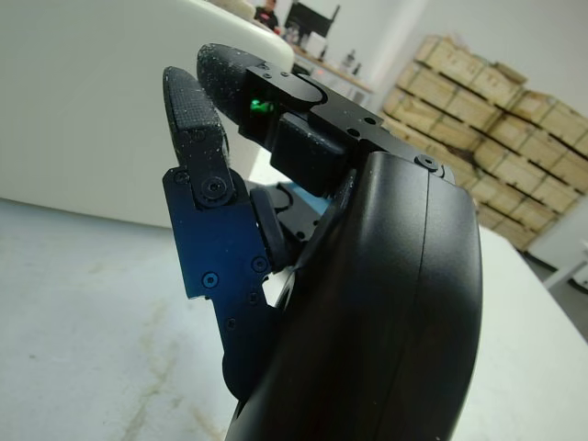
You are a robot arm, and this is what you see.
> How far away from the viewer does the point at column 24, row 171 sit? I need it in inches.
7.1 inches
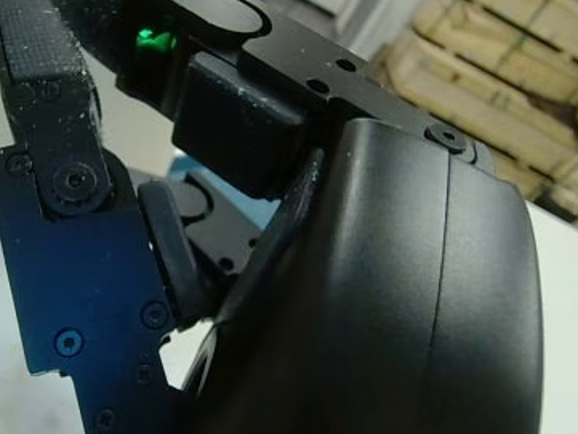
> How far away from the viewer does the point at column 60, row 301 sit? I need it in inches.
2.8 inches
